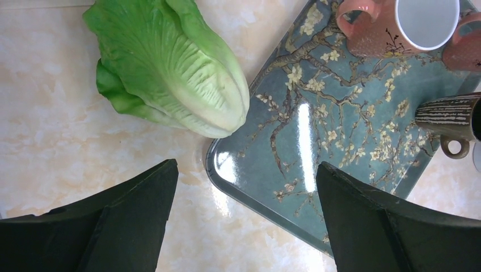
After mirroring the image top-to-bottom, is the tray at <336, 101> on the left or right side?
right

Which sideways error, right or left from the camera's view, does the gripper have when the pink ghost-print mug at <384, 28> is the reference?
left

